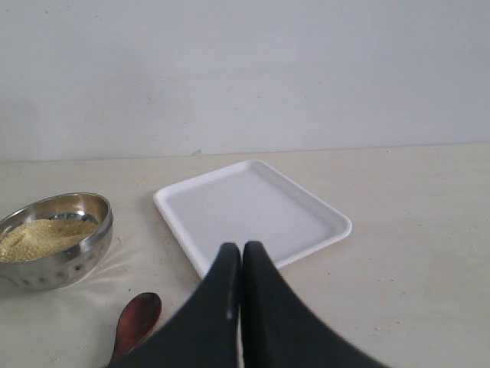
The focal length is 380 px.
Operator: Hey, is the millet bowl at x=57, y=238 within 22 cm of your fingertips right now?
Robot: No
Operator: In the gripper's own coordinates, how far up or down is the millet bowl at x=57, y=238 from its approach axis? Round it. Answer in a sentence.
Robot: You'd move 16 cm down.
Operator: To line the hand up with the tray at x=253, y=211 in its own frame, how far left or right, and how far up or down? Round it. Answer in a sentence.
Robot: It's 2 cm to the right and 17 cm down.
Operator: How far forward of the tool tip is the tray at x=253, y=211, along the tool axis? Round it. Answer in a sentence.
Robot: The tray at x=253, y=211 is 37 cm ahead.
